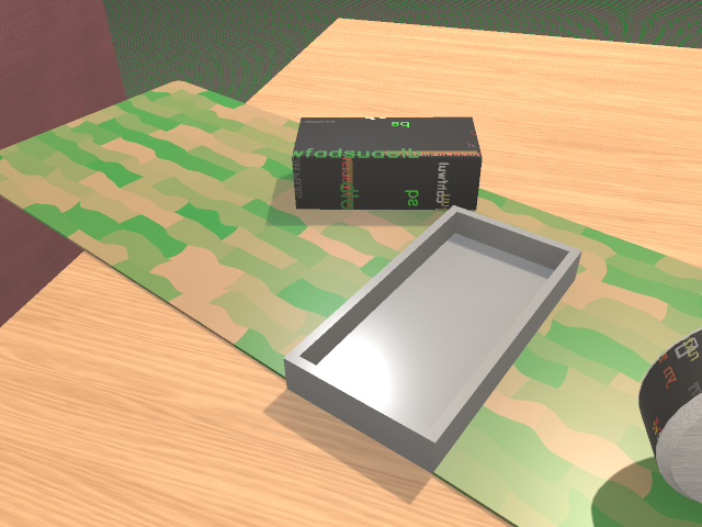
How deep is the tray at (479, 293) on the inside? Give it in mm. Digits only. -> 16
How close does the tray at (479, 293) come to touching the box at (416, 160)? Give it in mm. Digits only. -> 26
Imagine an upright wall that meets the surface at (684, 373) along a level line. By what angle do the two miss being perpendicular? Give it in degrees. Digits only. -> 59
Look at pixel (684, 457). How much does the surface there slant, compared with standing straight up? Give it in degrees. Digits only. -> 0
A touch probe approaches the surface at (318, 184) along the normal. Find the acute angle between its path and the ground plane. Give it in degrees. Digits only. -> 0
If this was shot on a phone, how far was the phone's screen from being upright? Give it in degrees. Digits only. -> 38
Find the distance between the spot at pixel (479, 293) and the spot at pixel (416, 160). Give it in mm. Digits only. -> 104
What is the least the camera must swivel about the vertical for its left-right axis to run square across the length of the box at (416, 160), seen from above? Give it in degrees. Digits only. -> 87
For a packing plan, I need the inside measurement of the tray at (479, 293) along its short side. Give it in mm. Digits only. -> 72
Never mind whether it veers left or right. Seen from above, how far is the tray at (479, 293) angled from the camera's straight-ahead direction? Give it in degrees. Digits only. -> 37
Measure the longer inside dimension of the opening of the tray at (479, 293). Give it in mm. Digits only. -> 151
